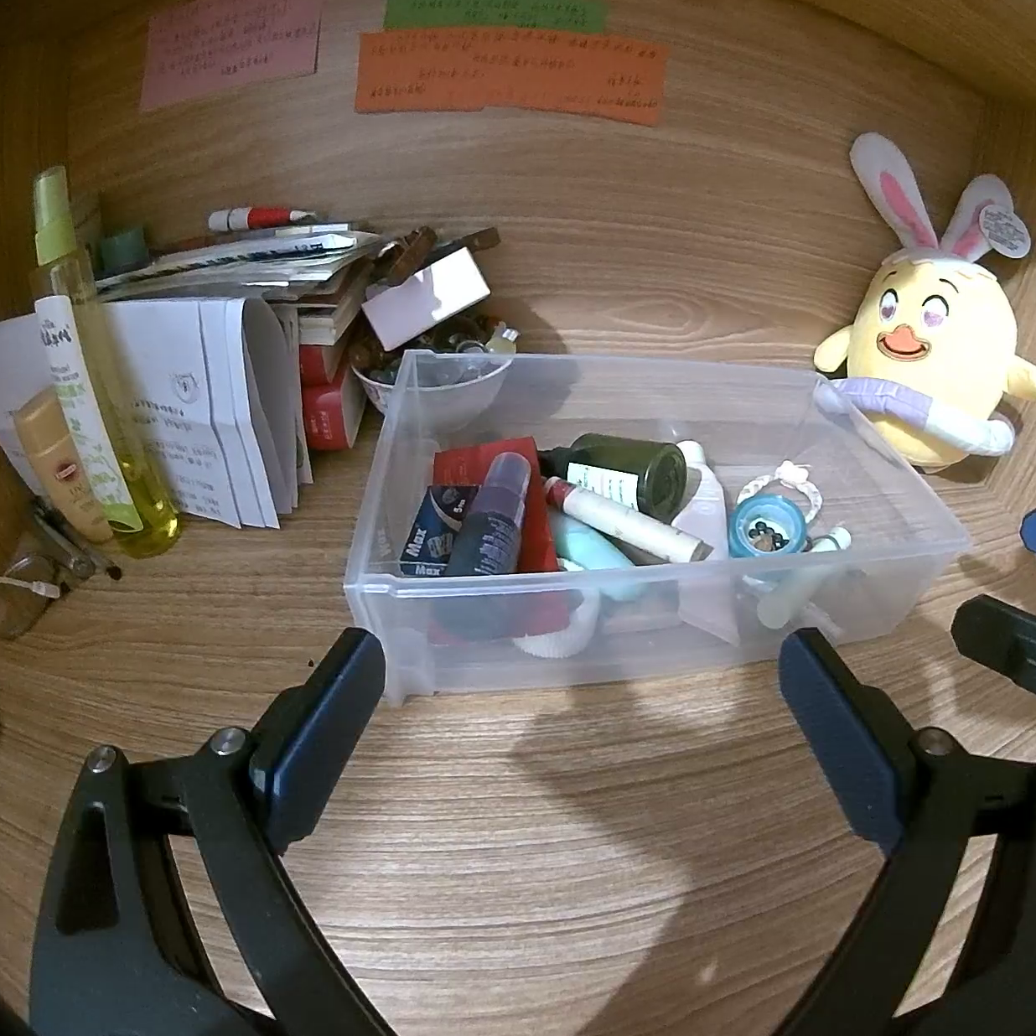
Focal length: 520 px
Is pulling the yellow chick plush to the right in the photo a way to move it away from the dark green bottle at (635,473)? yes
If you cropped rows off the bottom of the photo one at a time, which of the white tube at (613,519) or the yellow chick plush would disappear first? the white tube
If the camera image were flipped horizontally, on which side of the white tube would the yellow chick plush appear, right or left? left
